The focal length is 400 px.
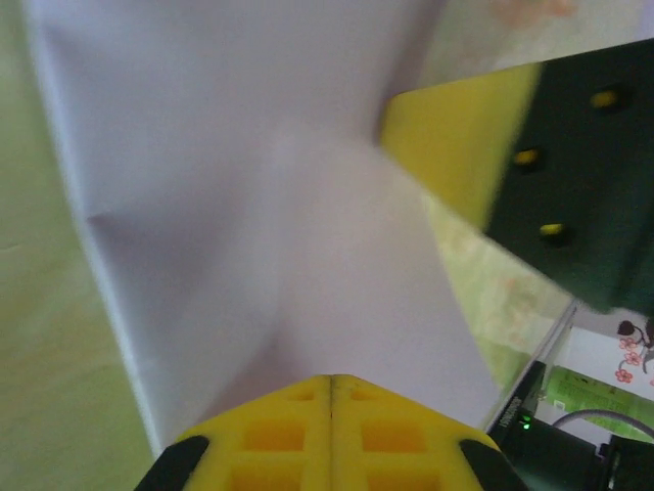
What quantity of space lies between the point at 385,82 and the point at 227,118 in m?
0.05

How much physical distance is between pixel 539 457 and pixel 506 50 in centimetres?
30.7

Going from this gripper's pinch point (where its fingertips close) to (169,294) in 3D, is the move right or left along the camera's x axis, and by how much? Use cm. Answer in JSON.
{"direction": "left", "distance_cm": 3.0}

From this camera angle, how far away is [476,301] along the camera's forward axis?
21.8 centimetres

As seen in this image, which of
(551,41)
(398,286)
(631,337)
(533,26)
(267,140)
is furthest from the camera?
(631,337)

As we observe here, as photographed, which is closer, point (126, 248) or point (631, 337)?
point (126, 248)

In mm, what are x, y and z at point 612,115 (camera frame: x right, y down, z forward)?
(54, -25, 75)

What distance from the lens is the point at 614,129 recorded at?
0.249 feet

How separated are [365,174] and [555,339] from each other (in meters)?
0.48

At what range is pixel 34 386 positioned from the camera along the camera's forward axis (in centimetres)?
6.0

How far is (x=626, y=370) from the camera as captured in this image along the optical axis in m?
0.56

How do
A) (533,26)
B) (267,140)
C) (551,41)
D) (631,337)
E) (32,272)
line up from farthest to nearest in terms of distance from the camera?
1. (631,337)
2. (551,41)
3. (533,26)
4. (267,140)
5. (32,272)

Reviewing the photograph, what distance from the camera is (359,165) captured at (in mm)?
110

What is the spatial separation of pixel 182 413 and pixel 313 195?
56 millimetres

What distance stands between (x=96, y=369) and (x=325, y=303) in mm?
60

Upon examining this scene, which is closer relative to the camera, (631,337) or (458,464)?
(458,464)

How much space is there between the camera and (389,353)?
0.498 feet

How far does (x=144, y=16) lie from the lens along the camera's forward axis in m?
0.06

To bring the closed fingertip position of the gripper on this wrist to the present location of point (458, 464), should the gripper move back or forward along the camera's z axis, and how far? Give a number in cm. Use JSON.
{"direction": "back", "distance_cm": 3.8}

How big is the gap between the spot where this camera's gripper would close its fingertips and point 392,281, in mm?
52

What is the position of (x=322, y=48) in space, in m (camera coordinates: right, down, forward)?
(-0.001, -0.044, 0.089)

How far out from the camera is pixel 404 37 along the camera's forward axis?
11.1 centimetres

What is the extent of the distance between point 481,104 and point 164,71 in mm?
63

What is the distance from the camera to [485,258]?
21.4 cm

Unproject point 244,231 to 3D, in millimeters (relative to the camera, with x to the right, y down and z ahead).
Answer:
(-17, -3, 85)

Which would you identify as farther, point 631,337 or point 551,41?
point 631,337

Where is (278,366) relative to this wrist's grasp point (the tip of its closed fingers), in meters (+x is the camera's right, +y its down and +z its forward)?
(-0.014, 0.002, 0.008)
